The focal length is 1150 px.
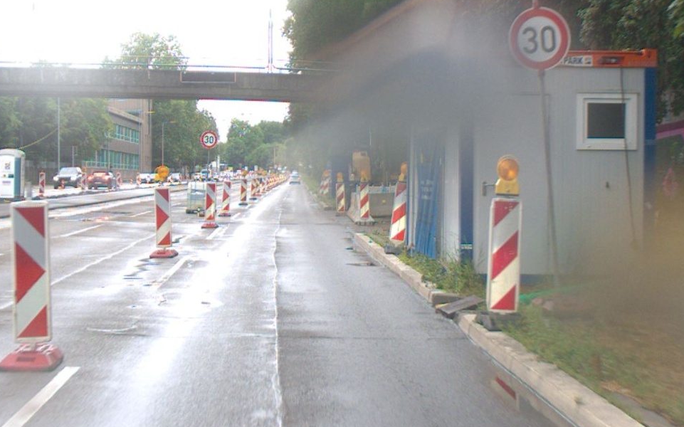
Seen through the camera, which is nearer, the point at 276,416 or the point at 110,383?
the point at 276,416

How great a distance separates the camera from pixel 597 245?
14.5 metres

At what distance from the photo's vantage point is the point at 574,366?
8.49 m

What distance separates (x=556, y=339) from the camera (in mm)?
9936

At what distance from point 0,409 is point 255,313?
5.62 meters

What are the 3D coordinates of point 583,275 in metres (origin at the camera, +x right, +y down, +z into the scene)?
(2.98, 0.72, 14.34)

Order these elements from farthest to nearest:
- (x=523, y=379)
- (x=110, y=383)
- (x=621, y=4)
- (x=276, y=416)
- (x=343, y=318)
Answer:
(x=621, y=4) > (x=343, y=318) > (x=523, y=379) > (x=110, y=383) > (x=276, y=416)

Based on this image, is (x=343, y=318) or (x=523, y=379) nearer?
(x=523, y=379)

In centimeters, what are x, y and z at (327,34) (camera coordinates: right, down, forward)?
(-81, -968, 6478)

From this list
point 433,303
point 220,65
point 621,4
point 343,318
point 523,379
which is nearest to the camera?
point 523,379

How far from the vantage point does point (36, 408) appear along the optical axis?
291 inches

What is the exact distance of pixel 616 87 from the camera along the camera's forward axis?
14.5 m

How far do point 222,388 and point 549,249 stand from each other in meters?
7.04

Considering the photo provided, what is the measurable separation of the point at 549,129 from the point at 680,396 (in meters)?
7.35

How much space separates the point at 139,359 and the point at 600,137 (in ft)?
23.9

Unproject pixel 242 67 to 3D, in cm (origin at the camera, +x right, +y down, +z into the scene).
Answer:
(-451, -630, 5183)

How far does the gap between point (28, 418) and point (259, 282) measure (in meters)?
9.44

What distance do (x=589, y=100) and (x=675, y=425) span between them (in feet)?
27.2

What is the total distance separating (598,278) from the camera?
1441cm

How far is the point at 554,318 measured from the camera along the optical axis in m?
10.7

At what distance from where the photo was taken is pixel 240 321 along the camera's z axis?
12.0 metres

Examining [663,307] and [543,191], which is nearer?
[663,307]

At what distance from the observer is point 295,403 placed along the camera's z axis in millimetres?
7773
